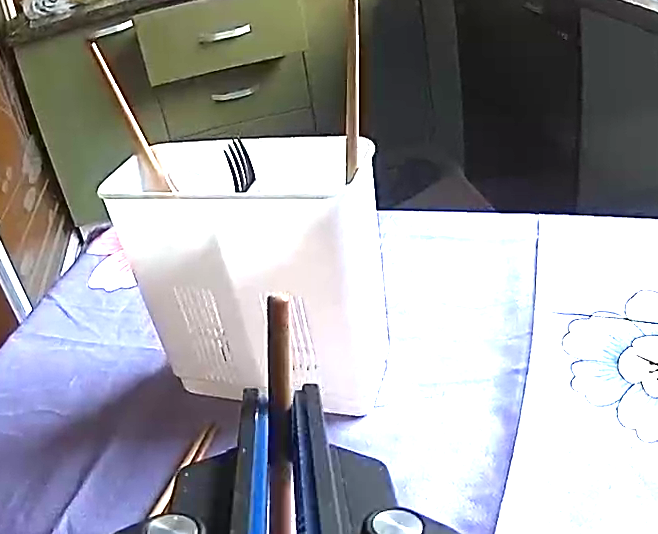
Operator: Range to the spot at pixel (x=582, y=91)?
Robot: About 1.114 meters
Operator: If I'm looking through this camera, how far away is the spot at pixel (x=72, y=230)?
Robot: About 2.042 meters
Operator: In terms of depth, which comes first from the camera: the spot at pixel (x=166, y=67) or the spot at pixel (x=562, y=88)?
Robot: The spot at pixel (x=562, y=88)
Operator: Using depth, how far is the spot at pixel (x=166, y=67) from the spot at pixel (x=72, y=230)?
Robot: About 0.730 meters
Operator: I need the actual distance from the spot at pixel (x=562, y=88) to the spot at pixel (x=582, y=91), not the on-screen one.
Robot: About 0.087 meters
